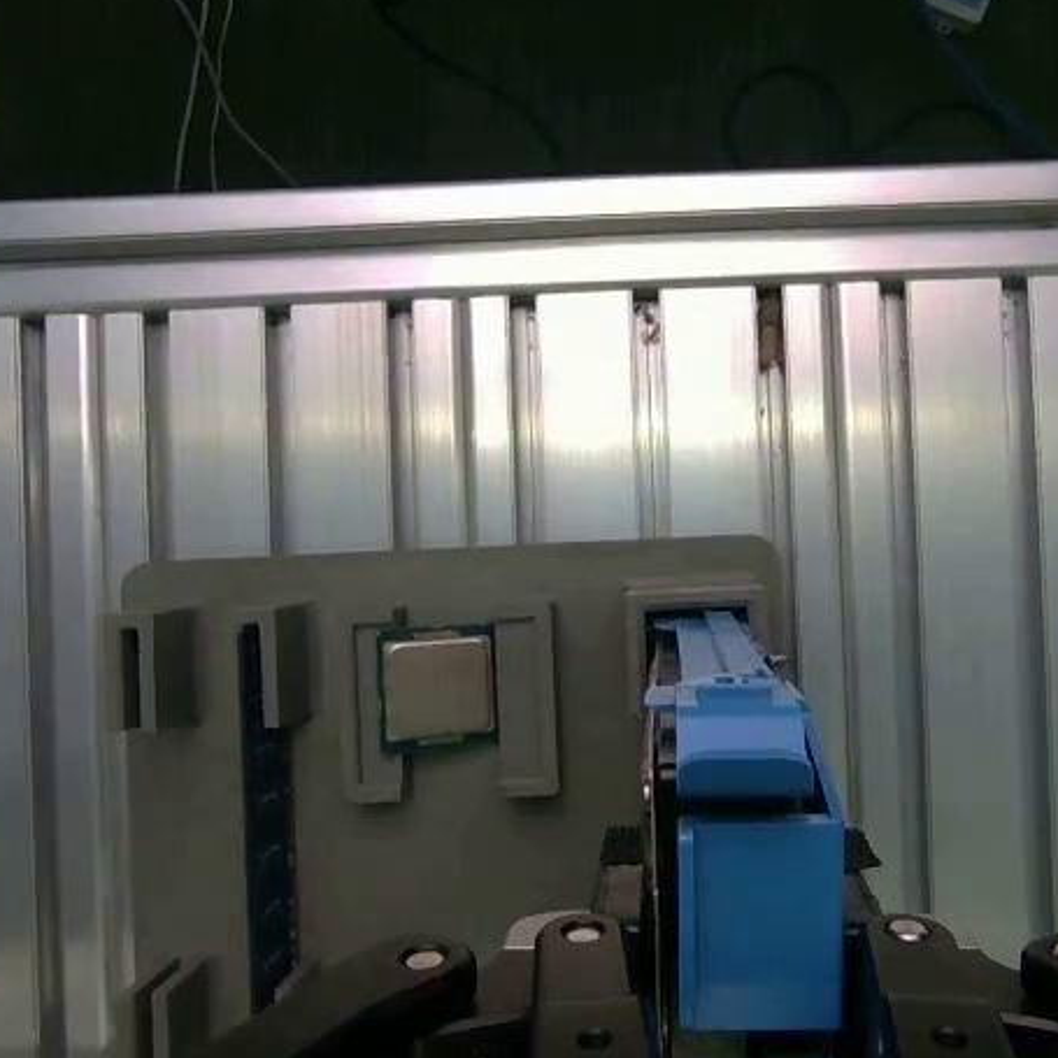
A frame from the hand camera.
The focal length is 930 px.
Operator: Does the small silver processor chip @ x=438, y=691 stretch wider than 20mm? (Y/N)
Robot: Y
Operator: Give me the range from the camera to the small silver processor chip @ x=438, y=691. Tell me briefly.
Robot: 279mm, roughly.
